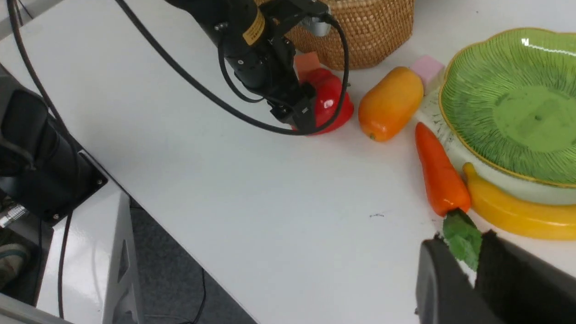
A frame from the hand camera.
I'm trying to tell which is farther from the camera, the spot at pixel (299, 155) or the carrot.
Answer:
The spot at pixel (299, 155)
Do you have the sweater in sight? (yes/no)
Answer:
No
